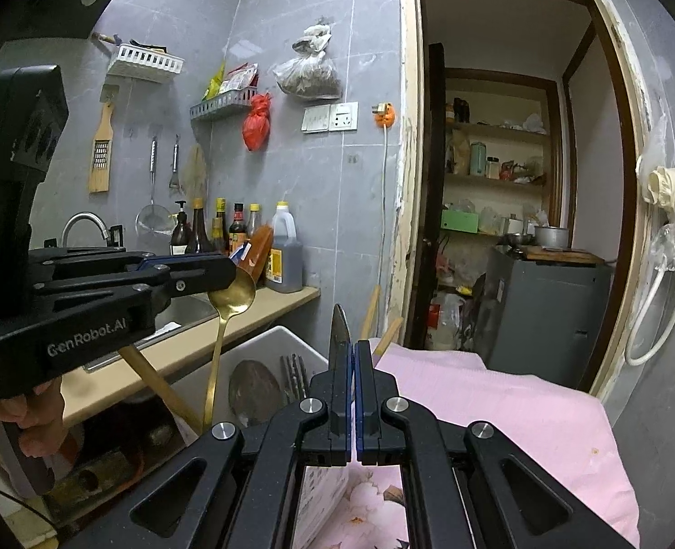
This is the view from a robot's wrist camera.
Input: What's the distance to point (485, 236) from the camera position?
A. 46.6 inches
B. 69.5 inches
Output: B. 69.5 inches
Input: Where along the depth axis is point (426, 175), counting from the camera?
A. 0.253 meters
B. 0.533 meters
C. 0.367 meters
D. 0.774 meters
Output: D. 0.774 meters
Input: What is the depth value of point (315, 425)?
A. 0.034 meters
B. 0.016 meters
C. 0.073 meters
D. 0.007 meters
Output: C. 0.073 meters
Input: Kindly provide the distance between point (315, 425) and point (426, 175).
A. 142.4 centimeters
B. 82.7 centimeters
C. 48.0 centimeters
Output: B. 82.7 centimeters
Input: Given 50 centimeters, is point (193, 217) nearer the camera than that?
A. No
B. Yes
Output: A. No
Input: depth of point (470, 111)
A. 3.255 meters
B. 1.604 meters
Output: B. 1.604 meters
